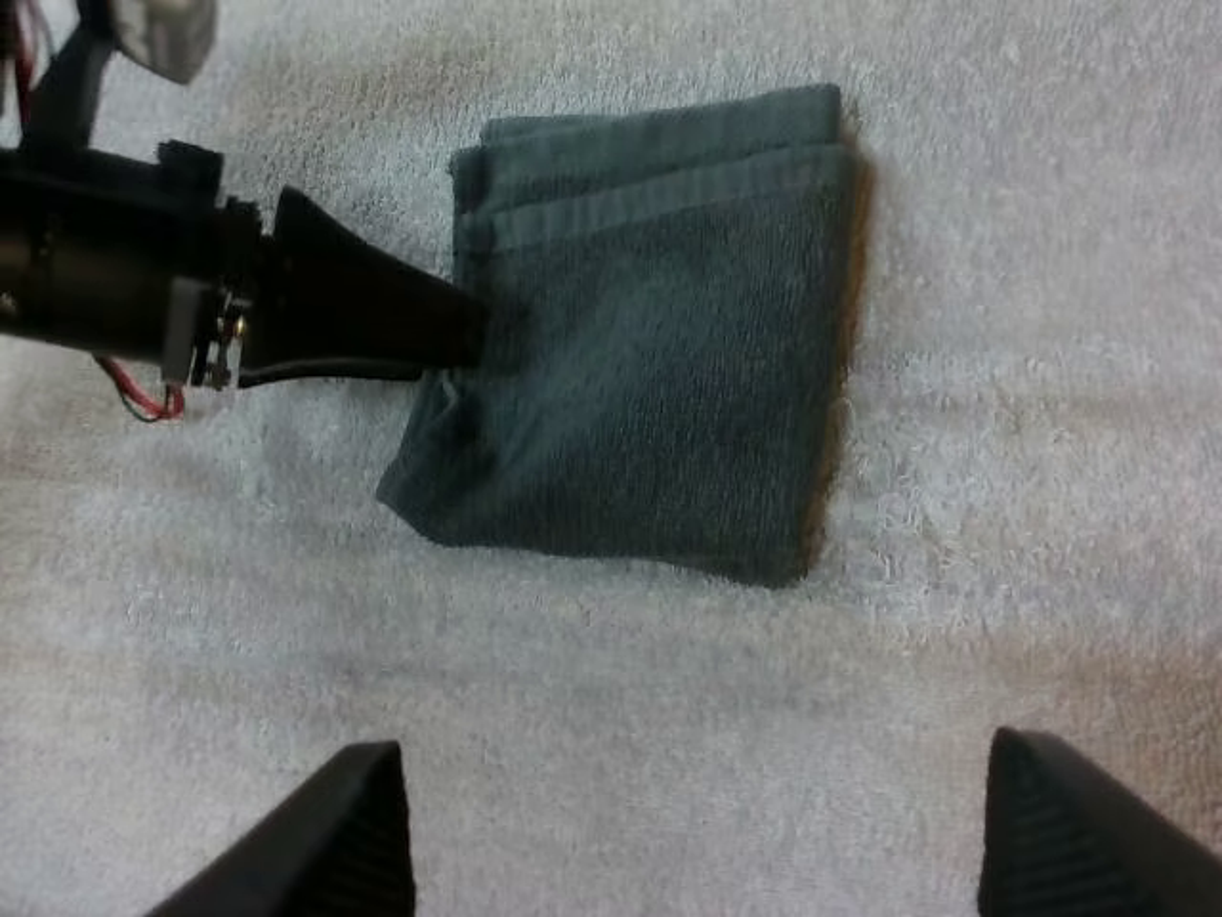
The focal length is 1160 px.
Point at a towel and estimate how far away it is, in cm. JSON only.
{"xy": [655, 256], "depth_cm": 35.9}
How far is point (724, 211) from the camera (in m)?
0.350
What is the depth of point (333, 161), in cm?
44.0
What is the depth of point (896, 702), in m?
0.317
